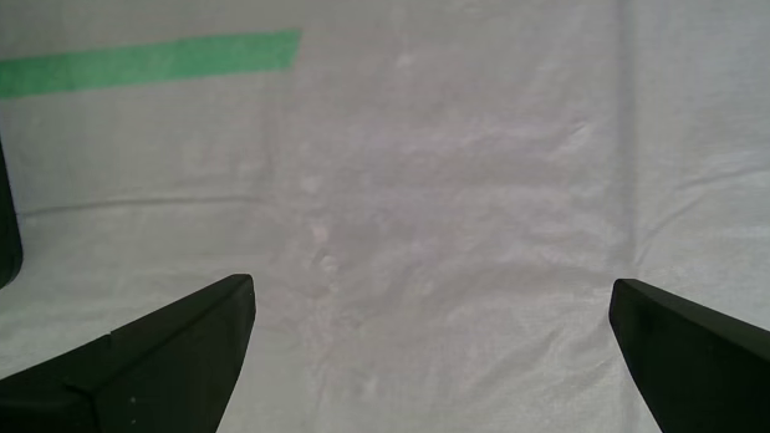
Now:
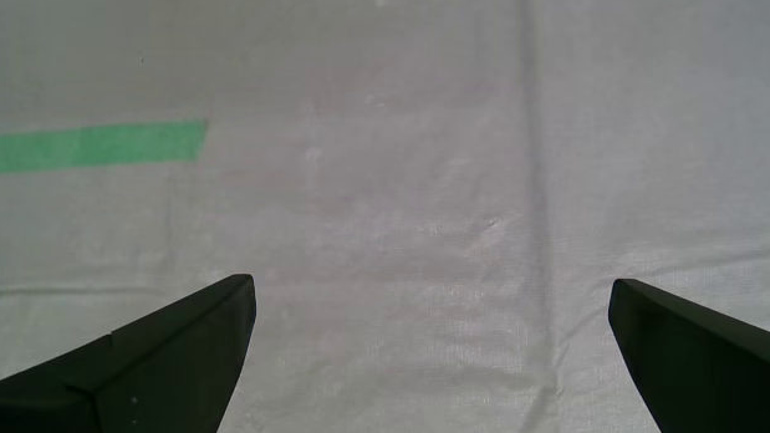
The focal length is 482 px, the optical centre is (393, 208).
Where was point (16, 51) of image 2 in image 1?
out of view
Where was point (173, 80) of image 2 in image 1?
out of view
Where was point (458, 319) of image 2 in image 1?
[544, 220]
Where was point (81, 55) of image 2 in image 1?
out of view
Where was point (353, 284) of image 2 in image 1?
[445, 188]
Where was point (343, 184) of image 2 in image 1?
[435, 91]
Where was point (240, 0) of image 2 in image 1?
out of view
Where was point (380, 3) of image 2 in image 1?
out of view
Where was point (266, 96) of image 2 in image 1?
[357, 3]
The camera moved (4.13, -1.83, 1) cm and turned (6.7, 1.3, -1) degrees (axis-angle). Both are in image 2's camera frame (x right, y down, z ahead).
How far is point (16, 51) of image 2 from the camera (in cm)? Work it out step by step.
In image 1: out of view, so can't triangulate
Depth ≈ 23.4 cm
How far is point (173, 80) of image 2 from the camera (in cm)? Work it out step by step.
In image 1: out of view, so can't triangulate
Depth ≈ 23.7 cm
